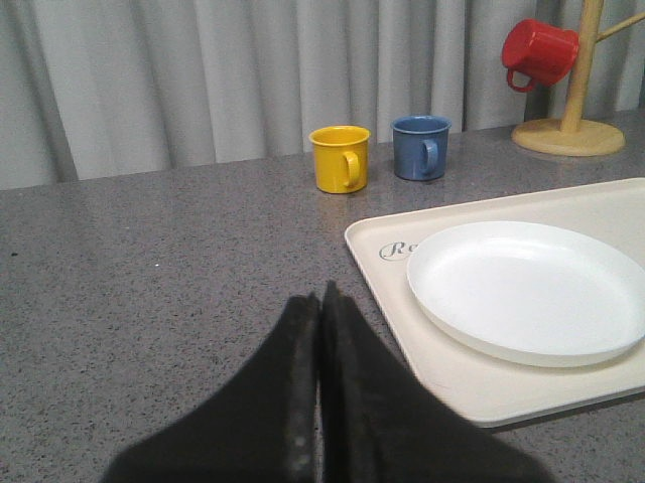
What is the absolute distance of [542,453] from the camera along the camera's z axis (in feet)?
0.930

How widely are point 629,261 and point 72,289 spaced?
496 mm

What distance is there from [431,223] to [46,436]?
0.391 m

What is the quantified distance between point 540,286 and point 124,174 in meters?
0.599

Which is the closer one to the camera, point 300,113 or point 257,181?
point 257,181

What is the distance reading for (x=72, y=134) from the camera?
70.9 centimetres

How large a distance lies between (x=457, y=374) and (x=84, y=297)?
1.100ft

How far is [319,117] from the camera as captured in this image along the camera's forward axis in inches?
30.66

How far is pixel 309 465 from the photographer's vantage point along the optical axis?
0.061 metres

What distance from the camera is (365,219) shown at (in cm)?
53.4

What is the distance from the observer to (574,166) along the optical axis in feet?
2.184

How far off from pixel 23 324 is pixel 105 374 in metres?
0.118

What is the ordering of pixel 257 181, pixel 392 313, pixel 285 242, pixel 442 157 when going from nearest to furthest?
pixel 392 313 < pixel 285 242 < pixel 442 157 < pixel 257 181

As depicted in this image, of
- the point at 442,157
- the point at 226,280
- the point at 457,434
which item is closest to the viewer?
the point at 457,434

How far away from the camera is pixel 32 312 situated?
1.446ft

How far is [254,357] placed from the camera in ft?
0.293

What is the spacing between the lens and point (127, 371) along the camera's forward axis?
36.6 centimetres

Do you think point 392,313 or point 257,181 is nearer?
point 392,313

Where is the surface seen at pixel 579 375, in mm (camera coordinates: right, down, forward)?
(171, 105, 332)

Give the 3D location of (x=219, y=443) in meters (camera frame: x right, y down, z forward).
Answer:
(-0.013, 0.028, 0.062)

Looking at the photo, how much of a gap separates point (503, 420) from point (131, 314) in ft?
1.000

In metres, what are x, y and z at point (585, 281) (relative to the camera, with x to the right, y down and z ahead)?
(0.223, 0.053, 0.425)

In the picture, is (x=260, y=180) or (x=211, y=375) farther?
(x=260, y=180)
